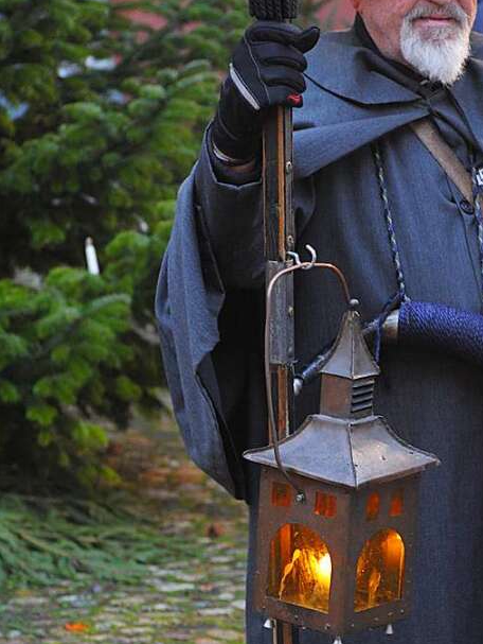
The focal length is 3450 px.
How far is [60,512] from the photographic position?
12.6 meters

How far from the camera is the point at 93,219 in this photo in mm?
12924

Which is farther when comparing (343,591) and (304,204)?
(304,204)

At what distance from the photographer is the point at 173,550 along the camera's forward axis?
41.2 feet

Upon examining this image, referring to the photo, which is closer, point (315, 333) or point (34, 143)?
point (315, 333)

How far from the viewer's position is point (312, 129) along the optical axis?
19.7ft

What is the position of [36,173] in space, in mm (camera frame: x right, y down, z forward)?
(-735, -532, 12398)

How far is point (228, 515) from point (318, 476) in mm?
8493

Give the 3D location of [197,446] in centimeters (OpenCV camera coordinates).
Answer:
(-7, 21, 589)

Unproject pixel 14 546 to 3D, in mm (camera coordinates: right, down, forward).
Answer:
(-787, 778, 11985)

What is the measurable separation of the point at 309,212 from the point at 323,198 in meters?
0.07

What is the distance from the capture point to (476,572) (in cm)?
619

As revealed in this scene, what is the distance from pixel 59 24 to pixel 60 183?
713 mm

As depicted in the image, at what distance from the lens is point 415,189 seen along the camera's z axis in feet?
20.2

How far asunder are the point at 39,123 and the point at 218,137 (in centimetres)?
799

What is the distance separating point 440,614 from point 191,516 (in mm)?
7297

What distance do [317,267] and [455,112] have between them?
665 mm

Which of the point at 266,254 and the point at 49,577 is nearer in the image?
the point at 266,254

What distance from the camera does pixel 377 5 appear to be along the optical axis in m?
6.21

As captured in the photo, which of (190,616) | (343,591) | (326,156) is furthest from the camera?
(190,616)

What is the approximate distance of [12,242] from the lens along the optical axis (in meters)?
13.1

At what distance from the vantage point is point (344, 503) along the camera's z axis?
5024 mm

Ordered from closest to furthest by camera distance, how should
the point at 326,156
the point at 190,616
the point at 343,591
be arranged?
the point at 343,591 < the point at 326,156 < the point at 190,616
